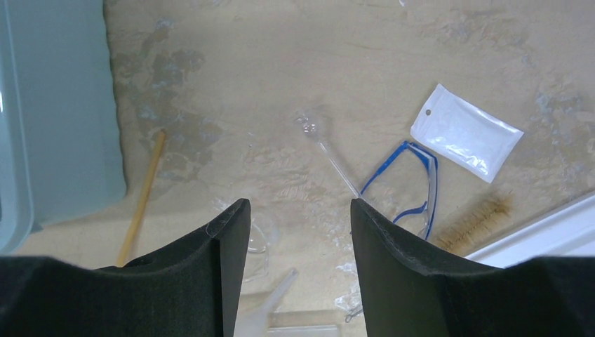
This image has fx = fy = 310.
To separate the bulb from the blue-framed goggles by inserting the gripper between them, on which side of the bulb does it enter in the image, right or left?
right

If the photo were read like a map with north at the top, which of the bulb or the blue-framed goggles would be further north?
the bulb

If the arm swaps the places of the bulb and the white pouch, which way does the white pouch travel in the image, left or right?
left

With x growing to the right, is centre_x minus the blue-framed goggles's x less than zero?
yes

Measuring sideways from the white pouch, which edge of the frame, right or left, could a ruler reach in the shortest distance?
right

